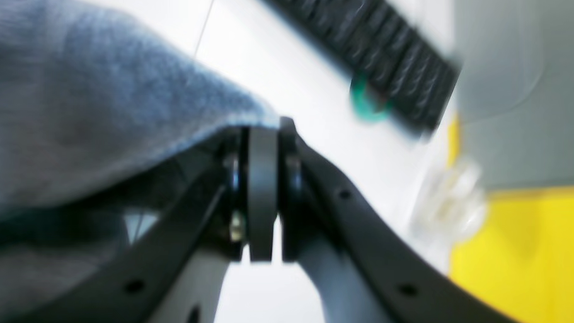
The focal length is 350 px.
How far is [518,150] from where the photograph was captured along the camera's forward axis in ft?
1.24

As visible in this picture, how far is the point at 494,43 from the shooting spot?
1.358 ft

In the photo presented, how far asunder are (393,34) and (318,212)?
35.4 centimetres

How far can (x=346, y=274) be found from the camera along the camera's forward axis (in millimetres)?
69

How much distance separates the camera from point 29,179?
18.8 cm

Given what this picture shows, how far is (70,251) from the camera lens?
21.2 cm

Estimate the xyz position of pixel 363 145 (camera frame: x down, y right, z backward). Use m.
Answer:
(-0.017, 0.084, -0.385)

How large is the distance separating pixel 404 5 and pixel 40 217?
0.43 meters

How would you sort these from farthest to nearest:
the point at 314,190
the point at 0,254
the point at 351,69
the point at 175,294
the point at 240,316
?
the point at 351,69, the point at 240,316, the point at 0,254, the point at 314,190, the point at 175,294

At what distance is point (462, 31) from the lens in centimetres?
44.3

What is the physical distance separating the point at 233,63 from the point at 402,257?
28.8 cm

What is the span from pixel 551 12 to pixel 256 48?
313mm

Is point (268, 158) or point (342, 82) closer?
point (268, 158)

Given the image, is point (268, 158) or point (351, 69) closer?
point (268, 158)

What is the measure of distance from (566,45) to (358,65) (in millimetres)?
207

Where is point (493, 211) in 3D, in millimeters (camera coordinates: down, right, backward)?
(69, 281, -484)

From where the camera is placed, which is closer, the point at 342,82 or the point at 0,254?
the point at 0,254

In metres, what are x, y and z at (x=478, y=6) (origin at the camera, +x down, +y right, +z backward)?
(-0.190, 0.234, -0.435)

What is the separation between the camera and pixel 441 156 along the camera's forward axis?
44.7 cm

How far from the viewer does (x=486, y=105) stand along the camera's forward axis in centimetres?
41.1

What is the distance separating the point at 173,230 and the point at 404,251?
4.6 centimetres

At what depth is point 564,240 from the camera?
22.50 inches

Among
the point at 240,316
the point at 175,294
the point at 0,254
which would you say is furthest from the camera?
the point at 240,316
